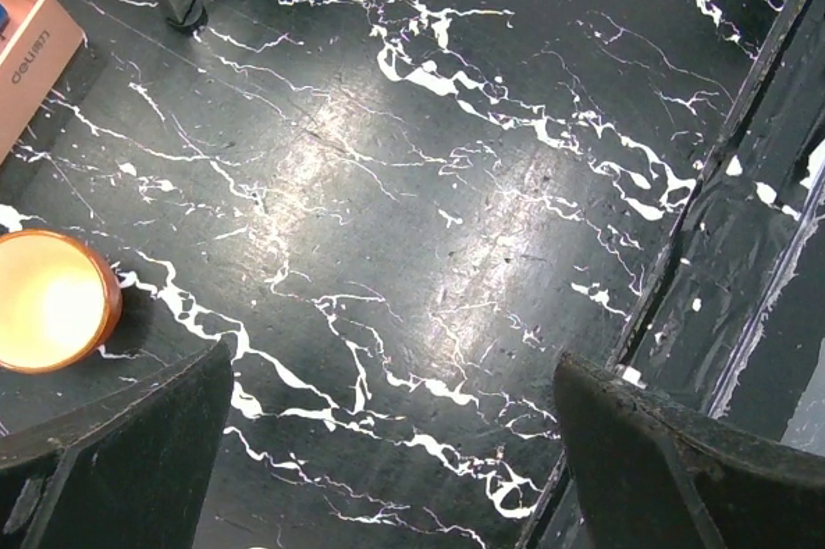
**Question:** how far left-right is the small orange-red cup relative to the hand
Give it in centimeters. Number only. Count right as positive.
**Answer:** -16

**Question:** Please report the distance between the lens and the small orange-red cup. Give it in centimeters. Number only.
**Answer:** 25

